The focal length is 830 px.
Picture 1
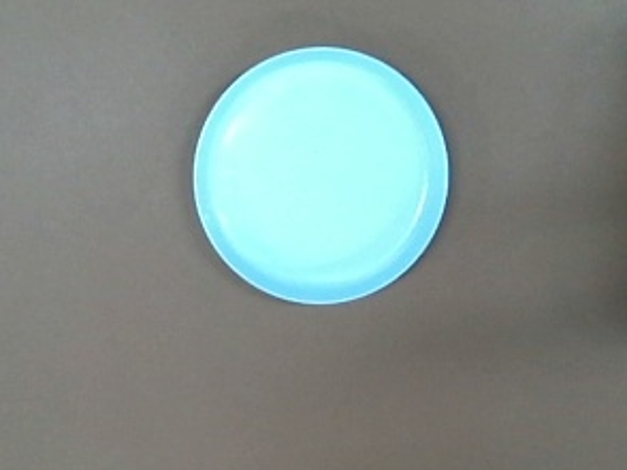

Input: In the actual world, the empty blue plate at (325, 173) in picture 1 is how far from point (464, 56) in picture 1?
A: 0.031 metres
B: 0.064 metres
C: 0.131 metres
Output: C
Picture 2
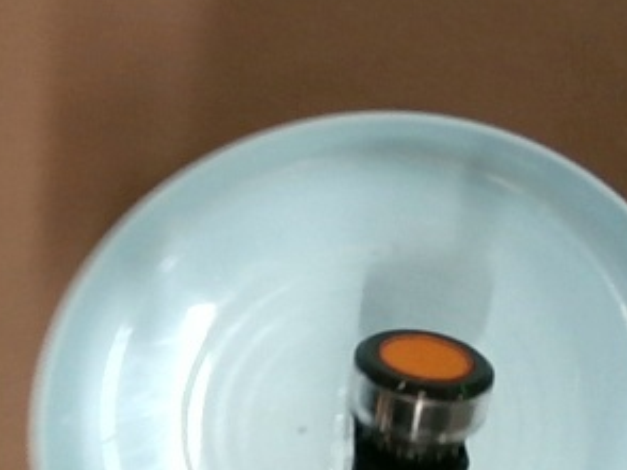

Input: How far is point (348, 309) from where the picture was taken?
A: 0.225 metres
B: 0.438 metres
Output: A
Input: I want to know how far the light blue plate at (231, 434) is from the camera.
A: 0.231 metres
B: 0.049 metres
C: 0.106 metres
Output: A
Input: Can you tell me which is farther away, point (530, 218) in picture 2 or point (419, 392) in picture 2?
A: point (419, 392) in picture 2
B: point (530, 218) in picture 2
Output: B
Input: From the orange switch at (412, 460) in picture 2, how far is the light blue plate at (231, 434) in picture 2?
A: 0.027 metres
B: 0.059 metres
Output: B
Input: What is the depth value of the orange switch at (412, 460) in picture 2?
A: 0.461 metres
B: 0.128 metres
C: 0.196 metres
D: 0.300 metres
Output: C
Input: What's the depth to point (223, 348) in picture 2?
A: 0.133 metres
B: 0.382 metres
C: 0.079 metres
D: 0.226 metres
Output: D
